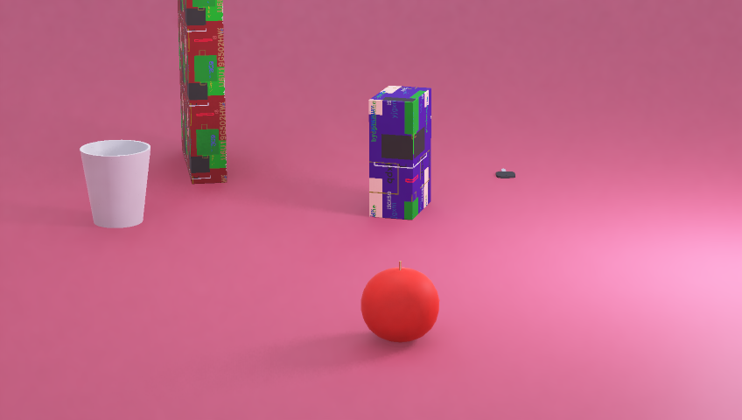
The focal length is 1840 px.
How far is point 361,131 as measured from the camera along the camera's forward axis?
291.3 centimetres

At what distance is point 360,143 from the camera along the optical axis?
283.8 centimetres

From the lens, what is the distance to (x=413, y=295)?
1.921 meters

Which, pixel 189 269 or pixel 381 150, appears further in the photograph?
pixel 381 150

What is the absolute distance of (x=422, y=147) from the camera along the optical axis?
2.436m

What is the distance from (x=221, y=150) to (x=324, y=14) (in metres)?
1.450

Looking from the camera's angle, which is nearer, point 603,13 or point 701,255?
point 701,255

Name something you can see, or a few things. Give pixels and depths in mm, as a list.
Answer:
- box [400,152]: 2397 mm

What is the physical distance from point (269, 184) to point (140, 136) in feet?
1.200

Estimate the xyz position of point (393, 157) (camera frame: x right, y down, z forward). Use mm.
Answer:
(29, -68, 2401)

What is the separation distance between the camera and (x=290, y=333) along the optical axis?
6.514 ft

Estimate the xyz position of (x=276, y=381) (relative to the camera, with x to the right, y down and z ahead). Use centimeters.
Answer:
(-9.5, 17.2, 184.8)

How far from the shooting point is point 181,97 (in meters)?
2.748

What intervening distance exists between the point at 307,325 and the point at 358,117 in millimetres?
1036

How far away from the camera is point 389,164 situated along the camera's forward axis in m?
2.405

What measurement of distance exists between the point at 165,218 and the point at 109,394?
0.638 metres

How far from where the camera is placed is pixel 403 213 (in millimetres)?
2417

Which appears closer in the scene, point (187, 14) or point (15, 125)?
point (187, 14)
